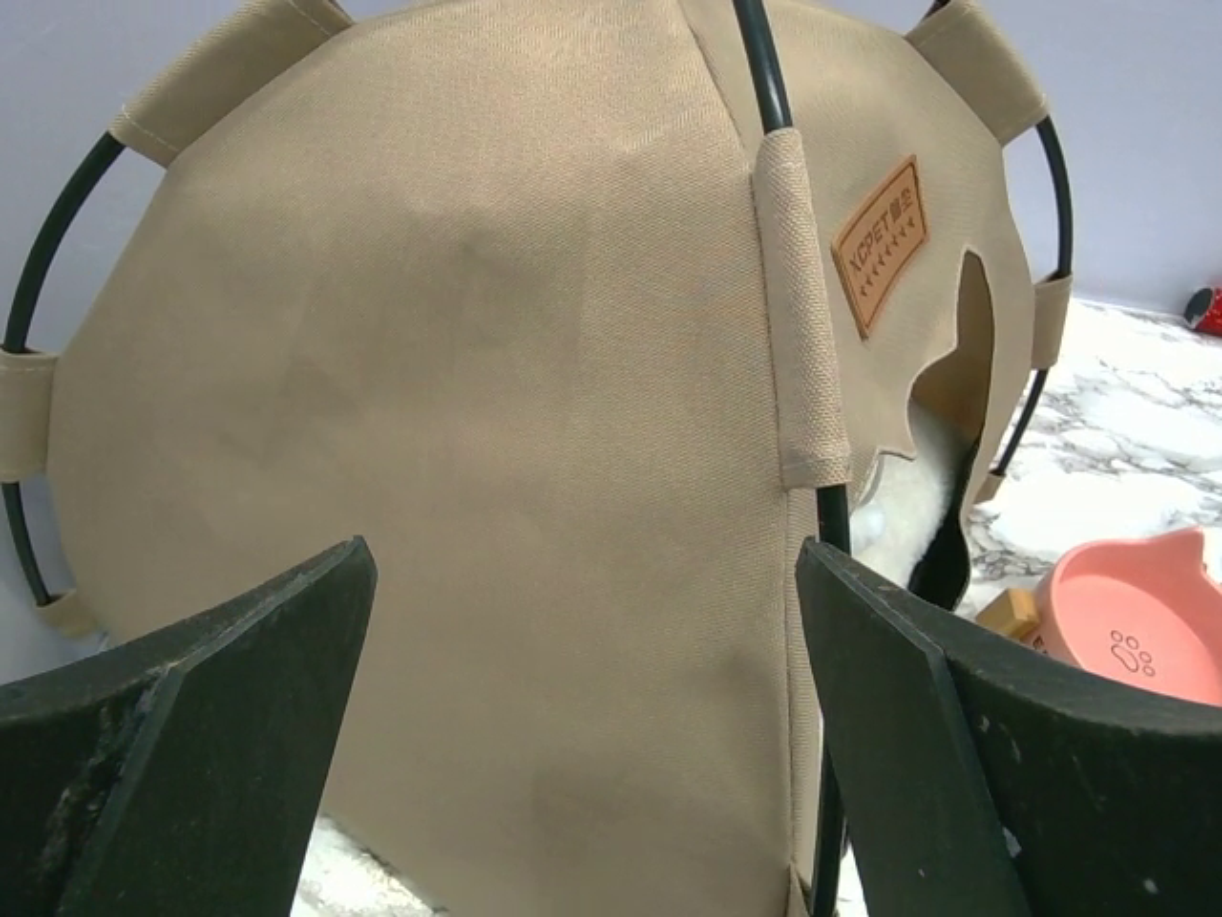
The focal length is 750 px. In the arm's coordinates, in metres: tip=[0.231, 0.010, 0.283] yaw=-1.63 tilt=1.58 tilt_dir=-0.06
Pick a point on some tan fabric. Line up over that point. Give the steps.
Tan fabric: at (965, 46)
Where the gripper would land: (557, 739)
Error right in the picture ≈ 0.120 m
Error up in the picture ≈ 0.186 m
Picture right, in the arm's axes = (cos(yaw), sin(yaw)) = (cos(-1.63), sin(-1.63)) = (-0.059, -0.998)
Picture up, in the arm's axes = (-sin(yaw), cos(yaw)) = (0.998, -0.059)
Move = error right × picture right + error up × picture up = 0.120 × (-0.059, -0.998) + 0.186 × (0.998, -0.059) = (0.179, -0.131) m
New position = tip + move = (0.231, 0.010) + (0.179, -0.131) = (0.410, -0.121) m
Length of the move = √(0.179² + (-0.131)²) = 0.222 m
Lined up to begin with (within 0.02 m)? 0.222 ≥ 0.02, so no
